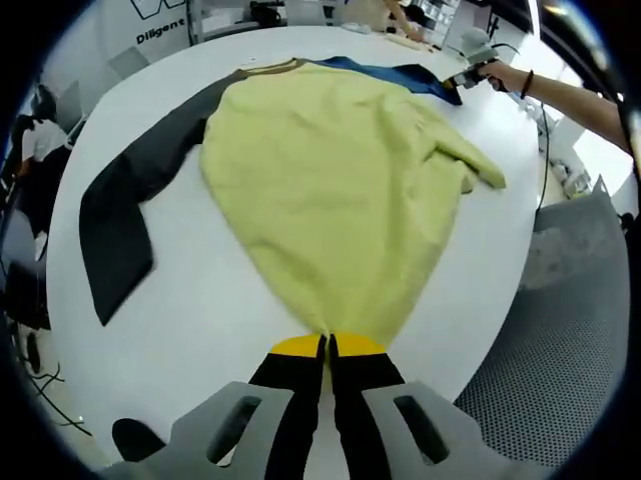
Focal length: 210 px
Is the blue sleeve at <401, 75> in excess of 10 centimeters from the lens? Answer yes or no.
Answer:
yes
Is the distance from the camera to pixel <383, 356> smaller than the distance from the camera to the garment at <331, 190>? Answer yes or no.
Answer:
yes
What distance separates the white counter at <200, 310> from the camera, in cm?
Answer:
approx. 11.7 centimeters
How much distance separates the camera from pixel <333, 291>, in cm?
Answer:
approx. 13.1 centimeters
